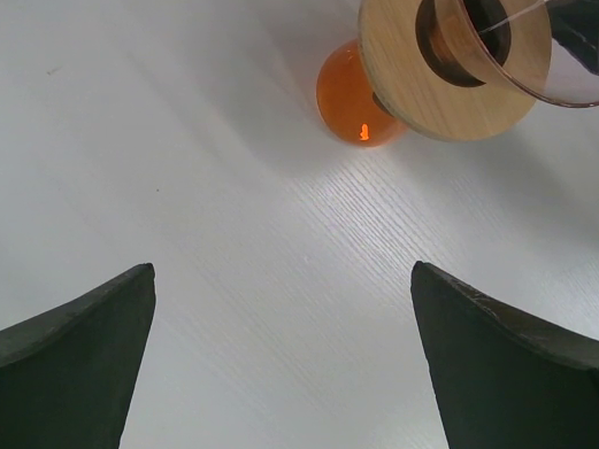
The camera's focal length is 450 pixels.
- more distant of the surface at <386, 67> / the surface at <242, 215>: surface at <242, 215>
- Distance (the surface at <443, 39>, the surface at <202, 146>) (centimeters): 19
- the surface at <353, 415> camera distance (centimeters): 39
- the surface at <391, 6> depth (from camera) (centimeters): 24
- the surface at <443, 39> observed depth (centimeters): 24
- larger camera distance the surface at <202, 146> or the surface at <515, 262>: surface at <515, 262>
